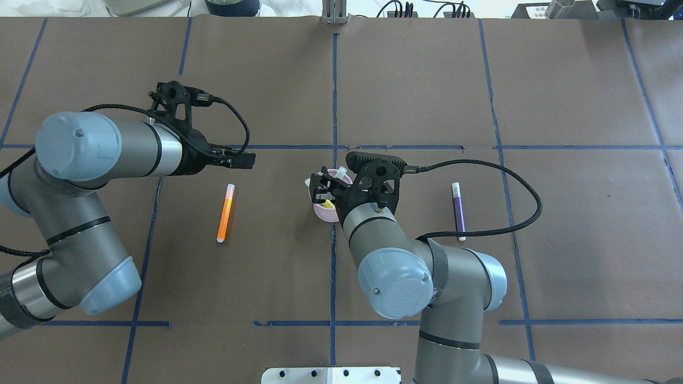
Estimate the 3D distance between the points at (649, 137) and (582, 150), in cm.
17.5
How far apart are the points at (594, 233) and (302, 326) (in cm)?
66.8
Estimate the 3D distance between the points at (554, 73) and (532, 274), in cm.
54.2
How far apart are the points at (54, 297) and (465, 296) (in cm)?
49.8
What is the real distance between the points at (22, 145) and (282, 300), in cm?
73.3
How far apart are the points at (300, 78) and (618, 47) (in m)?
0.869
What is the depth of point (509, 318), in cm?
76.1
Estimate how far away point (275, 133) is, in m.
0.908
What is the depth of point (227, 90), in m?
0.948
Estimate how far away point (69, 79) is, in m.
0.956
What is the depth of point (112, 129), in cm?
42.6
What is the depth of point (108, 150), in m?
0.417
